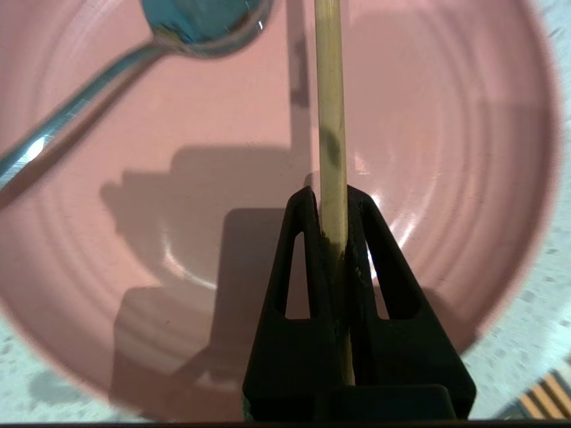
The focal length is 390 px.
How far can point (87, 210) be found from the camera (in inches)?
5.83

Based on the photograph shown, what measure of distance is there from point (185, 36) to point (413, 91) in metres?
0.09

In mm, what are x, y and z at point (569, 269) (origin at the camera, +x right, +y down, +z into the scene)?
(106, 21, 140)

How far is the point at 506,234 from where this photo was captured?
127mm

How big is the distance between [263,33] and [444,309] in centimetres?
12.2

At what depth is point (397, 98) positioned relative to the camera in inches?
5.76

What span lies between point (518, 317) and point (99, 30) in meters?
0.19

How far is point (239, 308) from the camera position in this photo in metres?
0.15

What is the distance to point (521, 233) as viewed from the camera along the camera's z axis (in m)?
0.12

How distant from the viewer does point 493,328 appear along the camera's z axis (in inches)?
5.56

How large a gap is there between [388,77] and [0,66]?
139 mm

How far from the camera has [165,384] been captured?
13.1cm

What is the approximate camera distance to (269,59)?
0.496 feet

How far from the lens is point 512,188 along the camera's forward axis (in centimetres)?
12.9

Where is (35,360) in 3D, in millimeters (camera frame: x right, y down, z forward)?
(-95, 56, 148)

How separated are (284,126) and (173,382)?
100 millimetres

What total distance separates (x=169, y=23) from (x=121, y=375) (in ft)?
0.40

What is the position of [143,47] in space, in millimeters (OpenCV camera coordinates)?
(-54, -63, 150)
